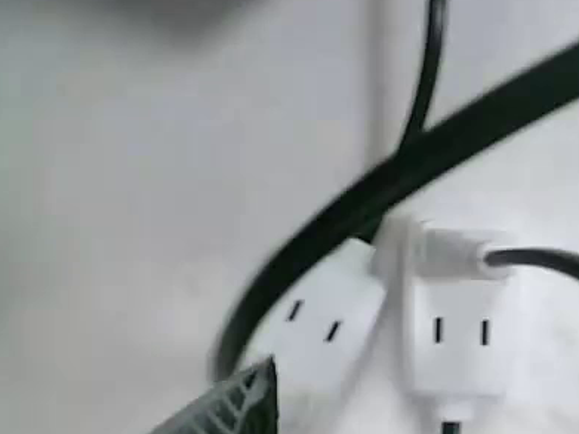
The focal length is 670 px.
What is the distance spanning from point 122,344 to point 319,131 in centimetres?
9.6

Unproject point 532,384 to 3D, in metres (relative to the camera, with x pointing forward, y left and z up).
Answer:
(0.190, -0.071, -0.049)

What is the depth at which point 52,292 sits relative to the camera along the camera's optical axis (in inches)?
9.16

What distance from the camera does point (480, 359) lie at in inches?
7.58

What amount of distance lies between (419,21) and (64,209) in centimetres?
13.3

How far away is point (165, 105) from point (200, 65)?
1.8cm

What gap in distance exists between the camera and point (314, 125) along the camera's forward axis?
21.4 cm

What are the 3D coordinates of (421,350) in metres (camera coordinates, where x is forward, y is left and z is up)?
(0.194, -0.039, -0.039)

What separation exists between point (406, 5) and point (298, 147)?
2.14 inches

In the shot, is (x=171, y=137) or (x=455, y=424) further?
(x=171, y=137)

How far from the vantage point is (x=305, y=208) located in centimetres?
21.2

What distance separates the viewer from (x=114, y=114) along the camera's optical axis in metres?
0.233

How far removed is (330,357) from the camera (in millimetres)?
198

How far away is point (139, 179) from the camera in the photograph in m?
0.228

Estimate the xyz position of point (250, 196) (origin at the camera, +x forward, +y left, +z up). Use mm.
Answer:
(217, 12, 7)

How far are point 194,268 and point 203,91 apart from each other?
5.9 cm

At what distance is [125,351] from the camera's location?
0.223 metres

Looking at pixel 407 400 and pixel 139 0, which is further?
pixel 139 0

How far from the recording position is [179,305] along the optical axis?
8.65 inches

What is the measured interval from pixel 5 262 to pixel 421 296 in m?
0.145
